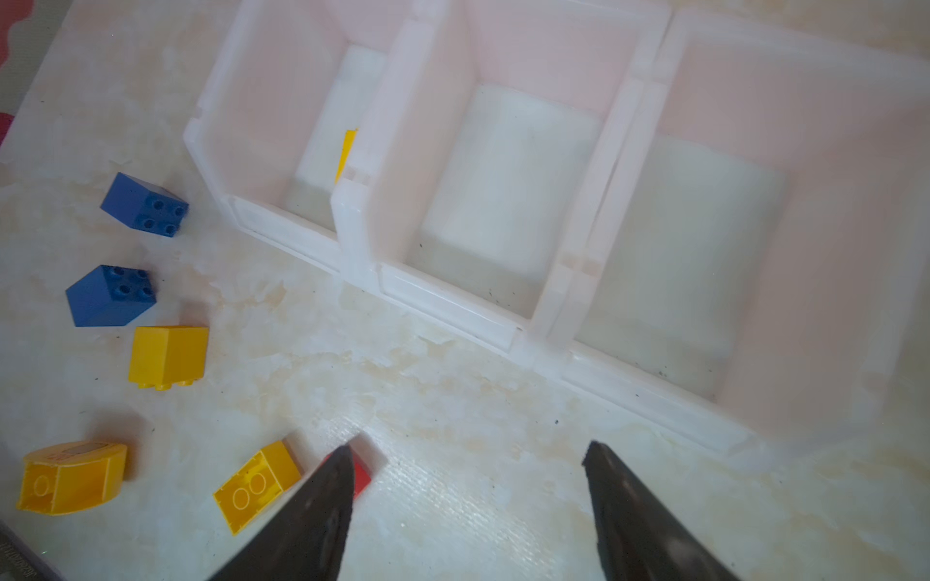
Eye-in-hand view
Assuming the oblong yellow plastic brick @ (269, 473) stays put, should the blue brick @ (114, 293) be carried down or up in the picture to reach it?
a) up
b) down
b)
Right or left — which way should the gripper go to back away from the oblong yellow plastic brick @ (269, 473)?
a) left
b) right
b)
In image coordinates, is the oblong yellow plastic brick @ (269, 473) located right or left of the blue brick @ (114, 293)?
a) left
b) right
b)
